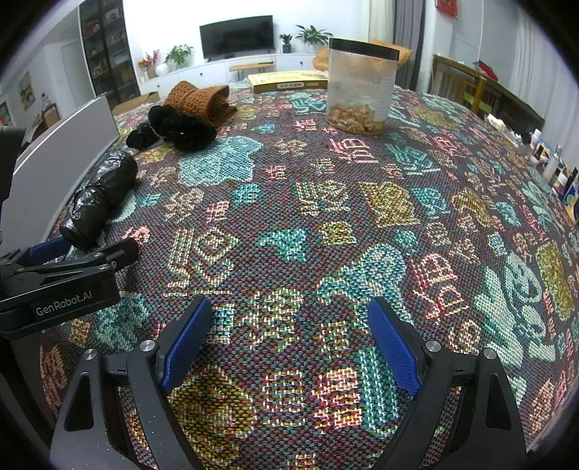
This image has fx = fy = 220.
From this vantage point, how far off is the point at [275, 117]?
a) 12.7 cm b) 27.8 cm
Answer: b
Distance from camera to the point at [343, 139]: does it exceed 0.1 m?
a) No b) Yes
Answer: b
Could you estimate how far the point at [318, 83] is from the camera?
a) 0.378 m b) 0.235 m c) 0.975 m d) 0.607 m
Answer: a
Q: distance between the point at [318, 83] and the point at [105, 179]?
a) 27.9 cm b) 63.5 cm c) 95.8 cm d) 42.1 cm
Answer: d
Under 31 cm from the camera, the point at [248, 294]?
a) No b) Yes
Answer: b
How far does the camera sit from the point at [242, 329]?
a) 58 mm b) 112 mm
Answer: b
